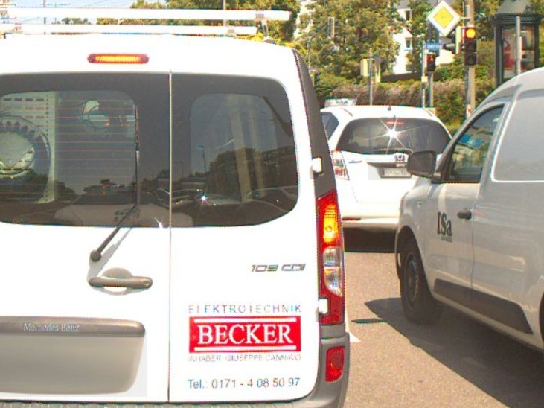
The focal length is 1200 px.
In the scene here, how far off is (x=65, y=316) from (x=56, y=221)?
1.10ft

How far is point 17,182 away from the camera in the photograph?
4764 millimetres

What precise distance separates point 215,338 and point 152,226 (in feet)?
1.48

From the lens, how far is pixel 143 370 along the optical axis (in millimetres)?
4384

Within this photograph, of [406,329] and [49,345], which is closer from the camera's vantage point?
[49,345]

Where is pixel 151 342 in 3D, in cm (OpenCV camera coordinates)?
(-44, 48, 441)

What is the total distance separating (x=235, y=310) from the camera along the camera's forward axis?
14.6ft

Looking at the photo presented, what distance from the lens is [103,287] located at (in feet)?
14.4

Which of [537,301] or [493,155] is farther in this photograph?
[493,155]

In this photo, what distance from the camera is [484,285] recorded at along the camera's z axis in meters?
7.56

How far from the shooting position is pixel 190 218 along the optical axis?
438 centimetres

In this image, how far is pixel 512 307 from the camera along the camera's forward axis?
711cm

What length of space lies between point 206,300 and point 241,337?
188 millimetres

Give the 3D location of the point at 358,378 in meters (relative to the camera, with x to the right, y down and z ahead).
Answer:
(0.30, 0.60, 4.48)

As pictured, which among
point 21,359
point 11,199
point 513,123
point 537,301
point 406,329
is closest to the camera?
point 21,359

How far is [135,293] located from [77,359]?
1.03ft

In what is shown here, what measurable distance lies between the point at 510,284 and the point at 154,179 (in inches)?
130

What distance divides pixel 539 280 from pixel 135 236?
9.92 ft

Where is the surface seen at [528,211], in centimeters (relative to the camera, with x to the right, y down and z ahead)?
(142, 3, 697)

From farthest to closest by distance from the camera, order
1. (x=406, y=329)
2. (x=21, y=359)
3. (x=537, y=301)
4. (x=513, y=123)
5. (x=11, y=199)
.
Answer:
(x=406, y=329) > (x=513, y=123) > (x=537, y=301) > (x=11, y=199) > (x=21, y=359)

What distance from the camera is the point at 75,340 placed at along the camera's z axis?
4.41 metres

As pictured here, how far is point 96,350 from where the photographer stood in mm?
4282
